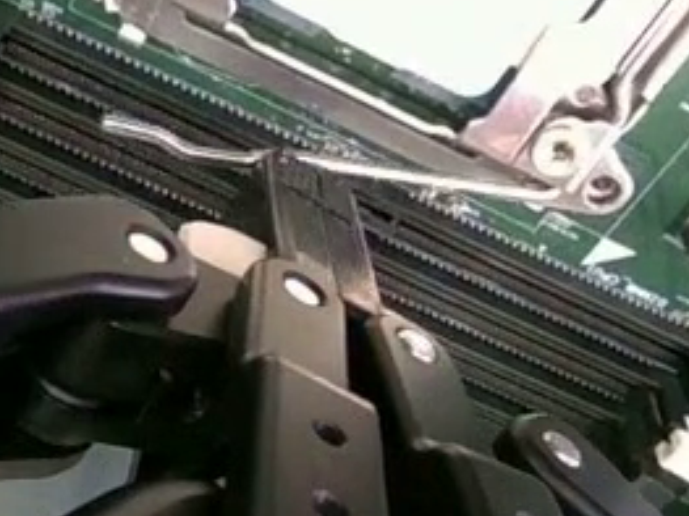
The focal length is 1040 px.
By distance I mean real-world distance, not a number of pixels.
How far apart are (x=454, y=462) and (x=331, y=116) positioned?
0.079 metres

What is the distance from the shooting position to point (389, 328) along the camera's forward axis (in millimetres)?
131

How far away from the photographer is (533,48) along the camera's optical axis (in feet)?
0.509

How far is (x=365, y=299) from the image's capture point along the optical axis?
5.32 inches

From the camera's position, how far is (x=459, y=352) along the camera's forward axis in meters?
0.193

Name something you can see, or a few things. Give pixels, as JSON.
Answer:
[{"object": "thin wire locking lever", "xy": [174, 142]}]

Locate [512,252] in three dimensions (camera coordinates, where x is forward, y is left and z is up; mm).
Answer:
(183, -28, 1)

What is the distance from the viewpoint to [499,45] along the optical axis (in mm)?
155

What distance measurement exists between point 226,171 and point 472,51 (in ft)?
0.148

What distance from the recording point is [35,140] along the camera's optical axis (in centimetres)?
17.1

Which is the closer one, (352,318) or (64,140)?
(352,318)

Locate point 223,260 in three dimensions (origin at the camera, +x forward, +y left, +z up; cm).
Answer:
(13.0, 1.5, 0.0)

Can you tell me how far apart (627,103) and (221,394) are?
0.278 feet

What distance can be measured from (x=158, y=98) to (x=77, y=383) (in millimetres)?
70

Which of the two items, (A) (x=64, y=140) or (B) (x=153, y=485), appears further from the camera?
(A) (x=64, y=140)

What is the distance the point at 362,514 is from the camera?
87 millimetres

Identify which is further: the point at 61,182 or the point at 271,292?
the point at 61,182

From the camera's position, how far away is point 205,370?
115 millimetres
